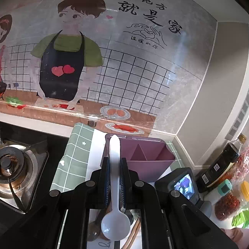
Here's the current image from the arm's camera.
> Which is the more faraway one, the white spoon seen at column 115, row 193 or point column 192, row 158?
point column 192, row 158
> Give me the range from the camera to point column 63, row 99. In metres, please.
0.385 metres
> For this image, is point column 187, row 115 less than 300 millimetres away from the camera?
no
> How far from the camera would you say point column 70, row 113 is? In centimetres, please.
41.6 centimetres
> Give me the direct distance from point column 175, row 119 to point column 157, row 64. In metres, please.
0.251 metres
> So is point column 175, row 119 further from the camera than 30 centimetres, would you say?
yes
